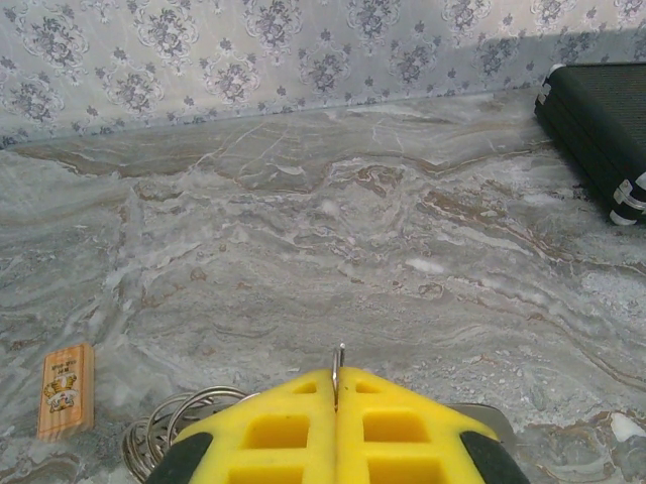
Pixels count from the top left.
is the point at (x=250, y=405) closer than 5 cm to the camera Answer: No.
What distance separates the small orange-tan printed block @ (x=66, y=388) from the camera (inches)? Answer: Approximately 10.8 in.
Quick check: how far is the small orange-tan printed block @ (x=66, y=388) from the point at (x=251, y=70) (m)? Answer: Approximately 0.384 m.
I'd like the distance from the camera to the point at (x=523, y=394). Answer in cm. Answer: Approximately 28.3 cm.
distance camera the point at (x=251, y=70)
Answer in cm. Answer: Approximately 47.8 cm.
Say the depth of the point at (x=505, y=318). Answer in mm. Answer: Approximately 321 mm.
